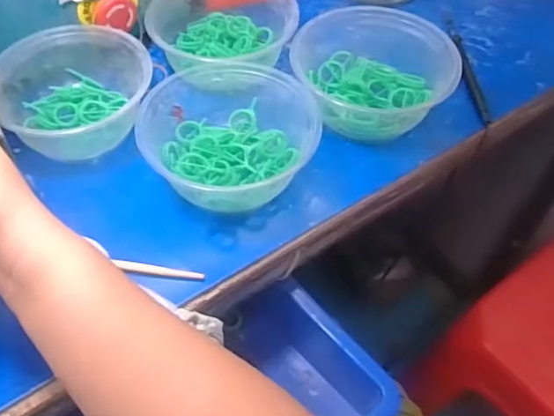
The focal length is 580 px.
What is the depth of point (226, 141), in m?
0.433
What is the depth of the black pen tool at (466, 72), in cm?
55.3
